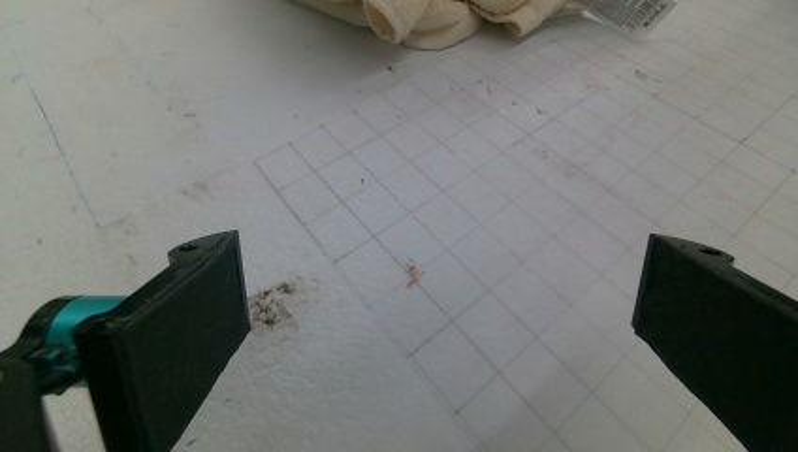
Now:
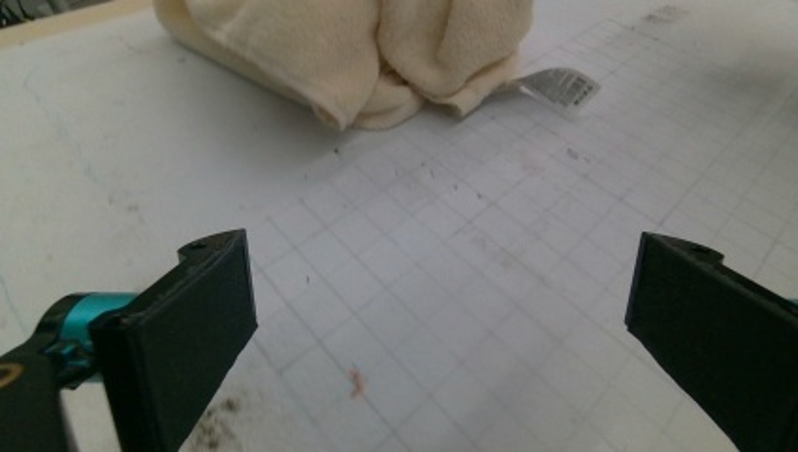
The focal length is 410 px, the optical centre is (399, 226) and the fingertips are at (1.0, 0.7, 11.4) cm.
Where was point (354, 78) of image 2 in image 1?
out of view
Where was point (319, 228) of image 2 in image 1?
[373, 136]
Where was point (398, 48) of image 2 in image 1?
out of view
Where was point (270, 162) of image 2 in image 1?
[323, 77]
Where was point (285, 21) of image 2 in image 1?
out of view
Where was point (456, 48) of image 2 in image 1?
out of view
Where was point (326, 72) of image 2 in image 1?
out of view
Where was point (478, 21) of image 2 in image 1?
out of view
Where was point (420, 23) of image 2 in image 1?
out of view
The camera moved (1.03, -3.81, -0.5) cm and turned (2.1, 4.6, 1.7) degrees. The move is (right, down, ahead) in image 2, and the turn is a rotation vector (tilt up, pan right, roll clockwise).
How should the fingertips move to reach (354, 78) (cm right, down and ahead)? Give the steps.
Match in image 1: out of view, so can't triangulate
Depth by eye ≈ 23.4 cm
Right of the camera = (x - centre x) × depth / focal length = (354 - 399) × 23.4 / 410 = -2.6 cm
Down from the camera = (y - centre y) × depth / focal length = (78 - 226) × 23.4 / 410 = -8.4 cm
From the fingertips = (right, down, depth) - fingertips = (-2.6, -8.4, 23.4) - (1.0, 0.7, 11.4) = (-3.6, -9.1, 12.0) cm
Between the fingers? no
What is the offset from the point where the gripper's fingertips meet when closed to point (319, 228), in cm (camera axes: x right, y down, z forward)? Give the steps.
Match in image 1: (373, 136)
Lens distortion: small
Corrected for the turn = (373, 136) rotated by (-2.1, -4.6, -1.7) degrees = (338, 152)
Parallax in y = 152 - 228 = -76 px
Pixels from centre = 152 - 226 = -74 px
Depth = (focal length × move down - pixels from centre × move ahead) / parallax = (410 × (-3.81) - (-74) × (-0.5)) / (-76) = (-1562.1 - 37) / (-76) = -1599.1 / (-76) = 21.0 cm
Right of the camera = (x - centre x) × depth / focal length = (319 - 399) × 21.0 / 410 = -4.1 cm
Down from the camera = (y - centre y) × depth / focal length = (228 - 226) × 21.0 / 410 = 0.1 cm
From the fingertips = (right, down, depth) - fingertips = (-4.1, 0.1, 21.0) - (1.0, 0.7, 11.4) = (-5.1, -0.6, 9.6) cm
Between the fingers? no
